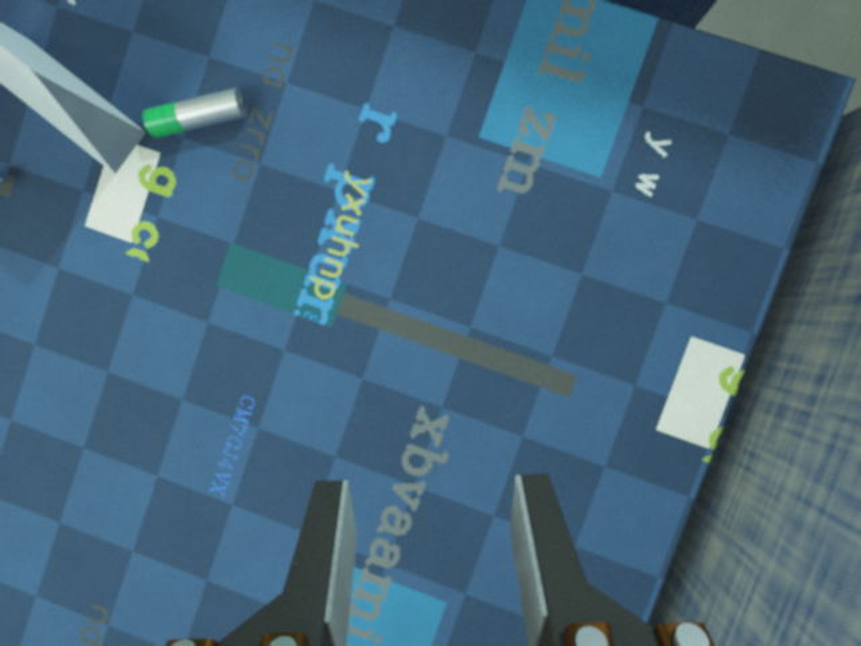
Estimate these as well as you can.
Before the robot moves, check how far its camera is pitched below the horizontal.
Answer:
86 degrees
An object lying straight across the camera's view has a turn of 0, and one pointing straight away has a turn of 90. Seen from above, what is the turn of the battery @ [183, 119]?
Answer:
11 degrees
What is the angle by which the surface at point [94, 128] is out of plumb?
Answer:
0 degrees
